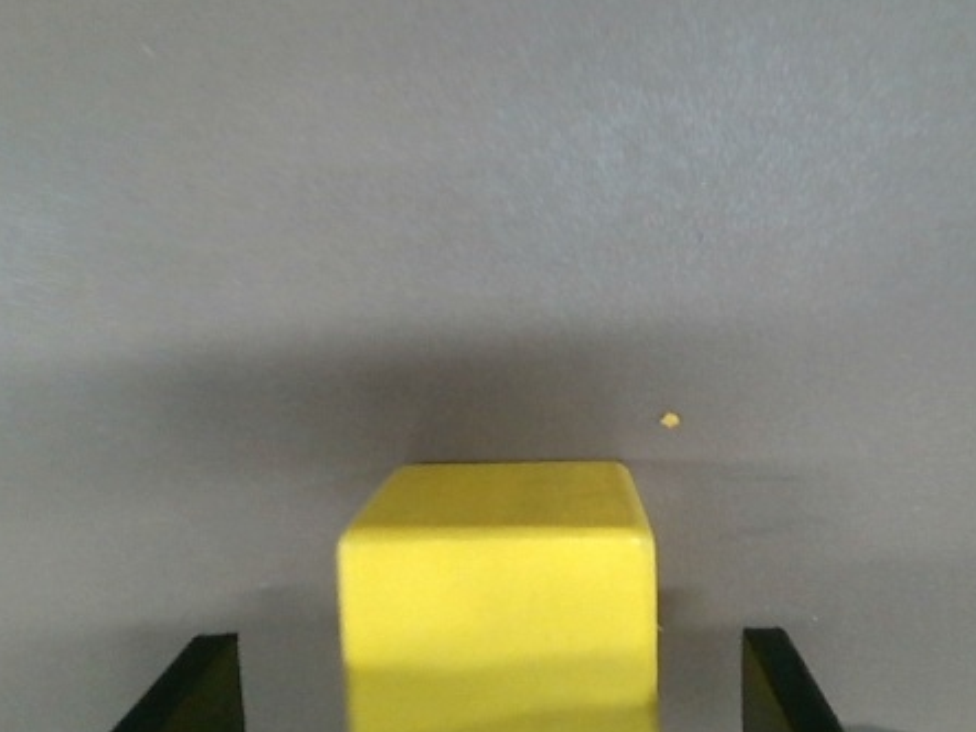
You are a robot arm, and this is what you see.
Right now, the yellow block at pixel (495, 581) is 4 centimeters from the gripper tips.
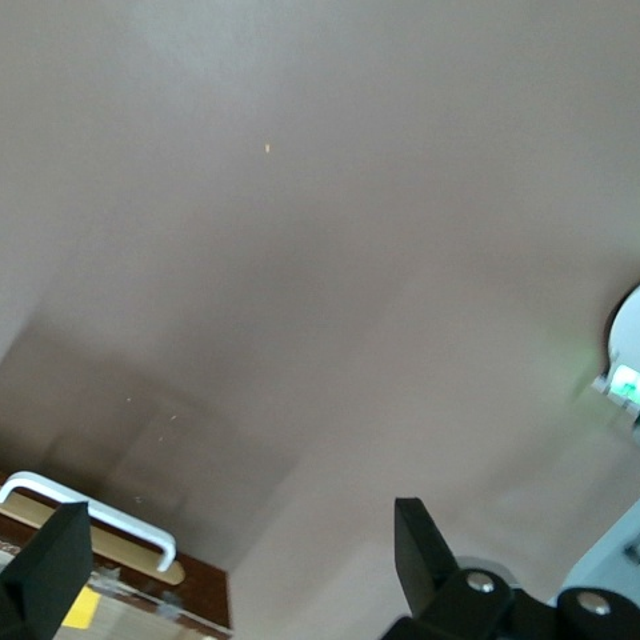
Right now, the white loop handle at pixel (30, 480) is 35 centimeters from the gripper tips.
